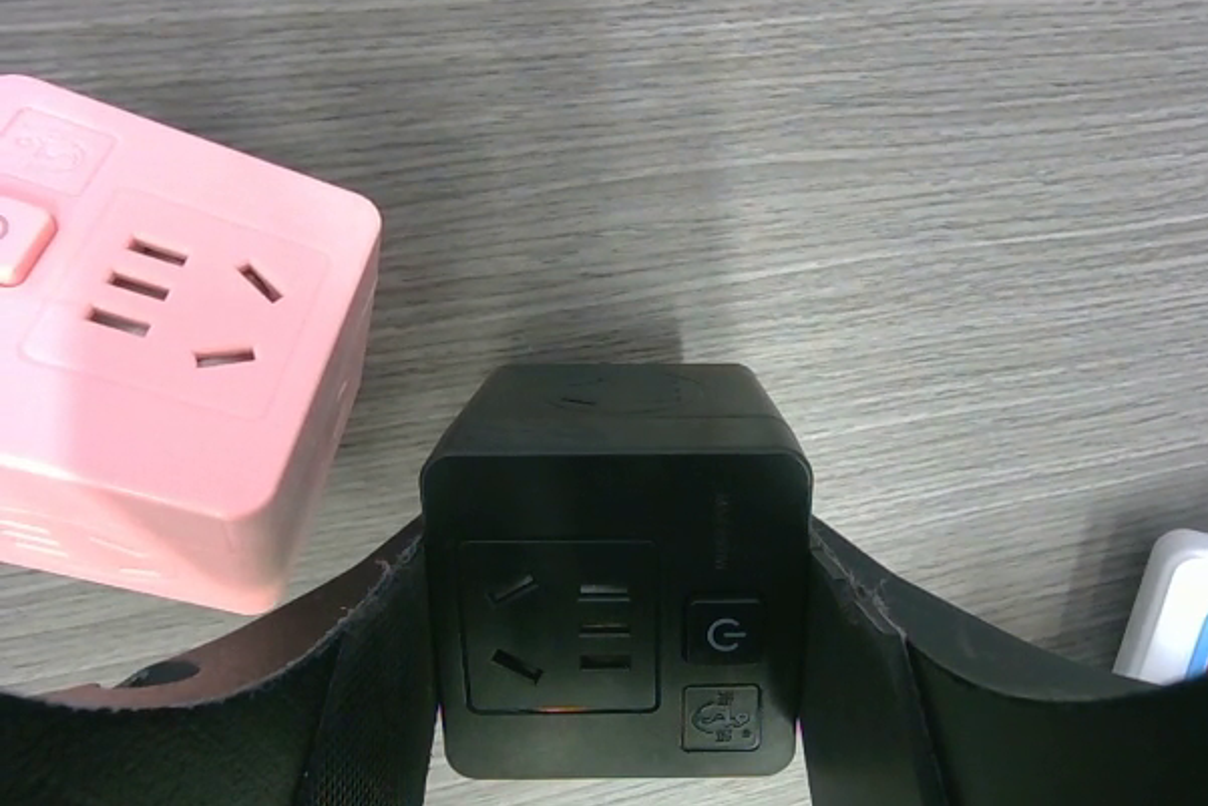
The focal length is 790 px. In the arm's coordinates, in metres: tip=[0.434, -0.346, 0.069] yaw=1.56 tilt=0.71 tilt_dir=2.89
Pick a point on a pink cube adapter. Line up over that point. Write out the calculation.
Pink cube adapter: pixel (171, 384)
Spot straight below the gripper: (627, 525)
Offset right in the picture ≈ -0.068 m
Offset up in the picture ≈ 0.031 m
Picture right, in the arm's axes = (cos(yaw), sin(yaw)) = (cos(1.56), sin(1.56)) = (0.011, 1.000)
Picture up, in the arm's axes = (-sin(yaw), cos(yaw)) = (-1.000, 0.011)
Move = offset right × picture right + offset up × picture up = -0.068 × (0.011, 1.000) + 0.031 × (-1.000, 0.011) = (-0.032, -0.068) m
New position = tip + move = (0.434, -0.346) + (-0.032, -0.068) = (0.402, -0.414) m
Length of the move = √((-0.032)² + (-0.068)²) = 0.075 m
Lined up before the move (within 0.02 m)? 0.075 ≥ 0.02, so no
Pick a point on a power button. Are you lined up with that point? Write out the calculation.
Power button: pixel (724, 632)
Spot straight below the gripper: (627, 525)
Offset right in the picture ≈ 0.009 m
Offset up in the picture ≈ -0.008 m
Picture right, in the arm's axes = (cos(yaw), sin(yaw)) = (cos(1.56), sin(1.56)) = (0.011, 1.000)
Picture up, in the arm's axes = (-sin(yaw), cos(yaw)) = (-1.000, 0.011)
Move = offset right × picture right + offset up × picture up = 0.009 × (0.011, 1.000) + (-0.008) × (-1.000, 0.011) = (0.008, 0.009) m
New position = tip + move = (0.434, -0.346) + (0.008, 0.009) = (0.442, -0.337) m
Length of the move = √(0.008² + 0.009²) = 0.012 m
Lined up (within 0.02 m)? 0.012 < 0.02, so yes
